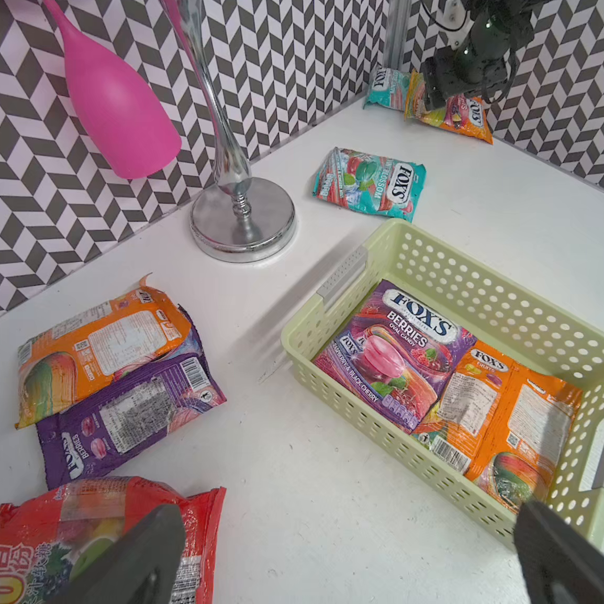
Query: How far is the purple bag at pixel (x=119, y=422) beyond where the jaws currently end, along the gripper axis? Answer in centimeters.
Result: 19.6 centimeters
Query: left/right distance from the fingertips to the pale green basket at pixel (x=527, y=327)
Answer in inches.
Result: Right by 8.5 inches
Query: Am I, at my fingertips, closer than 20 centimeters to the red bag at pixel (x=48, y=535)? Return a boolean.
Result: False
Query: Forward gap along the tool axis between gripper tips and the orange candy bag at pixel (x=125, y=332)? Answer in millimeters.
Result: 253 millimeters
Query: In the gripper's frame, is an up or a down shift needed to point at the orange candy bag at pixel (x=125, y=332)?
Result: Down
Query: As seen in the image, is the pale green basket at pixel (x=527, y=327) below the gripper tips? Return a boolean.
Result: False
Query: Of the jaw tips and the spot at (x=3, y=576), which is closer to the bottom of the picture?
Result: The spot at (x=3, y=576)
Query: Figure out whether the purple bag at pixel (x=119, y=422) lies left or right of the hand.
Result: Left
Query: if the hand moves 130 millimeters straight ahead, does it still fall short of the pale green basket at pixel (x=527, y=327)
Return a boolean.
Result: True
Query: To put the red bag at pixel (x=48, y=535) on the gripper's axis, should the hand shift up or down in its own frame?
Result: Down
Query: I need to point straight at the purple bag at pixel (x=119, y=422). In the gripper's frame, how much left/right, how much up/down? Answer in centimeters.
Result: Left by 20.5 centimeters, down by 15.7 centimeters
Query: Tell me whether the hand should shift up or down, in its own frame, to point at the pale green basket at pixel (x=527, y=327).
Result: Down
